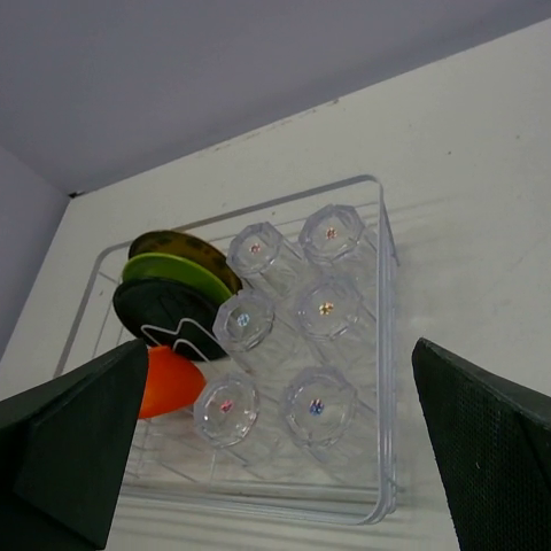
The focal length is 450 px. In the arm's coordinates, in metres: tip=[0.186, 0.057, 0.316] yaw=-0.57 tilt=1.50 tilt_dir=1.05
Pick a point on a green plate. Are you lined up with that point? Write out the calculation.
Green plate: at (150, 264)
Spot straight below the gripper: (465, 488)
Error right in the picture ≈ -0.253 m
Error up in the picture ≈ 0.225 m
Picture right, in the arm's axes = (cos(yaw), sin(yaw)) = (cos(-0.57), sin(-0.57)) = (0.842, -0.540)
Picture up, in the arm's axes = (-sin(yaw), cos(yaw)) = (0.540, 0.842)
Move = error right · picture right + error up · picture up = -0.253 · (0.842, -0.540) + 0.225 · (0.540, 0.842) = (-0.092, 0.326) m
Target = tip + move = (0.186, 0.057) + (-0.092, 0.326) = (0.094, 0.383) m
Length of the move = √((-0.092)² + 0.326²) = 0.339 m
Lined up (within 0.02 m)? 0.339 ≥ 0.02, so no
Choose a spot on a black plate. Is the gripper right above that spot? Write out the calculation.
Black plate: at (155, 301)
Spot straight below the gripper: (465, 488)
Error right in the picture ≈ -0.267 m
Error up in the picture ≈ 0.198 m
Picture right, in the arm's axes = (cos(yaw), sin(yaw)) = (cos(-0.57), sin(-0.57)) = (0.842, -0.540)
Picture up, in the arm's axes = (-sin(yaw), cos(yaw)) = (0.540, 0.842)
Move = error right · picture right + error up · picture up = -0.267 · (0.842, -0.540) + 0.198 · (0.540, 0.842) = (-0.118, 0.311) m
Target = tip + move = (0.186, 0.057) + (-0.118, 0.311) = (0.068, 0.368) m
Length of the move = √((-0.118)² + 0.311²) = 0.333 m
Lined up (within 0.02 m)? 0.333 ≥ 0.02, so no
